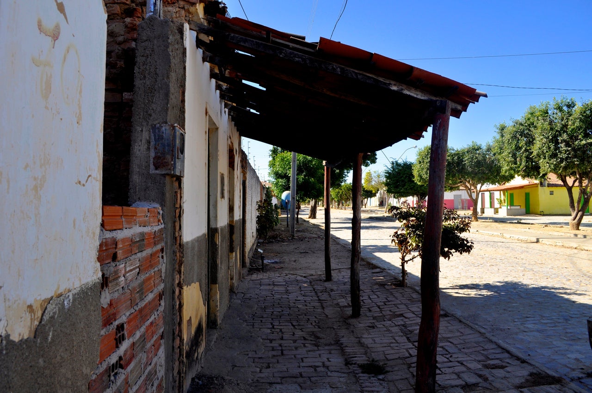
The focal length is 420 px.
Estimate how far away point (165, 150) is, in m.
3.035
